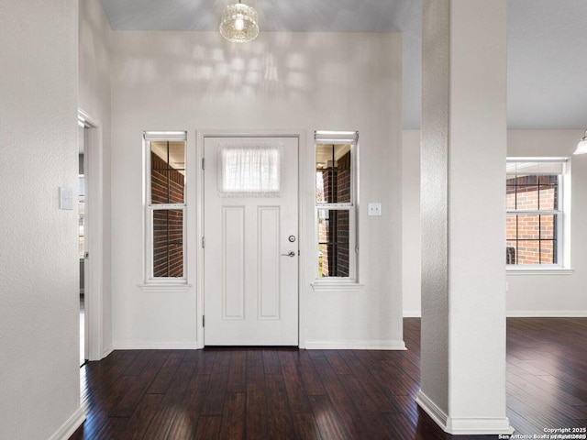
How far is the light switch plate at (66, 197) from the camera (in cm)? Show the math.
Endpoints: (66, 186), (66, 210)
Physical size ~ 13.2 cm
Size in the image = 210 - 186 = 24 px
Focal length ~ 380 px
Distance from the camera = focal length * physical size / size in the image = 380 * 13.2 / 24 = 209.0 cm
